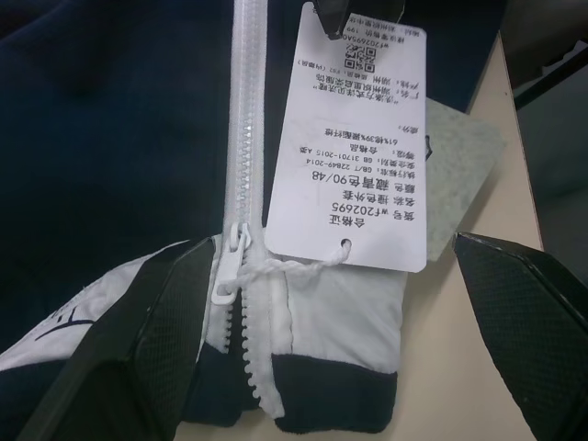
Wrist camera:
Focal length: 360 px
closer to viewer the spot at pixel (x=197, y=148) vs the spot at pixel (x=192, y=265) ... the spot at pixel (x=192, y=265)
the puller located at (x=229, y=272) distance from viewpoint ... 12.8 cm
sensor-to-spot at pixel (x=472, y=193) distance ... 15.7 cm
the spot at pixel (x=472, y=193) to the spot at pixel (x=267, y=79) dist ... 10.1 cm
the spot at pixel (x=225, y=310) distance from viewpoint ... 12.6 cm
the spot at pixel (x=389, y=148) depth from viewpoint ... 14.4 cm
